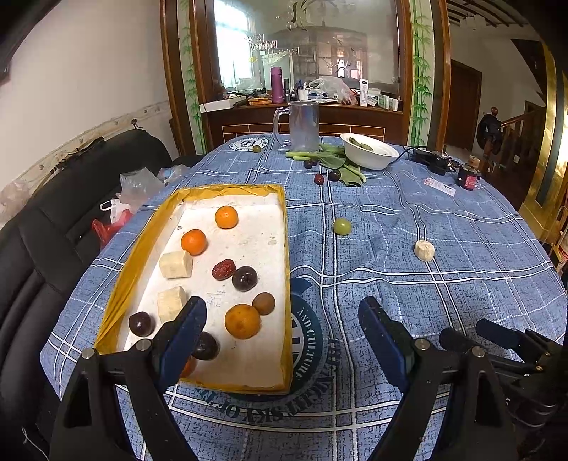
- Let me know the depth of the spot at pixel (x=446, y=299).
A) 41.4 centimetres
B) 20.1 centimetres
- B
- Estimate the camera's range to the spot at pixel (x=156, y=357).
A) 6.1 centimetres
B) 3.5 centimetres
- A
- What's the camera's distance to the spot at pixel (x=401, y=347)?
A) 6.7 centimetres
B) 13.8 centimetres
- A
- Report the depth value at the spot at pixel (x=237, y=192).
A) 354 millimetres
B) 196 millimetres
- A
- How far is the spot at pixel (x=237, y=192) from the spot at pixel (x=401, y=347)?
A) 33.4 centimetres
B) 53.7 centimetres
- A
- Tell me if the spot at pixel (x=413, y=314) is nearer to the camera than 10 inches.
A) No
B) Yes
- B
